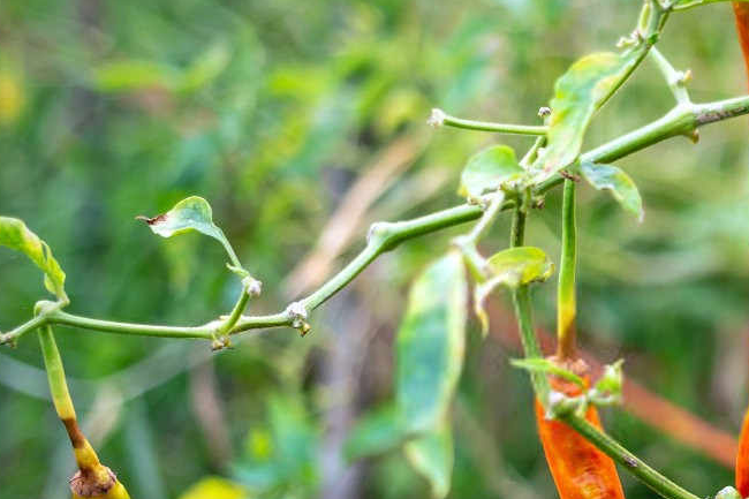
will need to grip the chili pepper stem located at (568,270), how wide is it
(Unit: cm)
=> 0.3 cm
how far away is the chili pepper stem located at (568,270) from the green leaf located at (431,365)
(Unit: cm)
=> 6.6 cm
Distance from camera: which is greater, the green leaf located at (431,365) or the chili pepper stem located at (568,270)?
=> the chili pepper stem
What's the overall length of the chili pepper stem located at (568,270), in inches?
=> 1.4 in
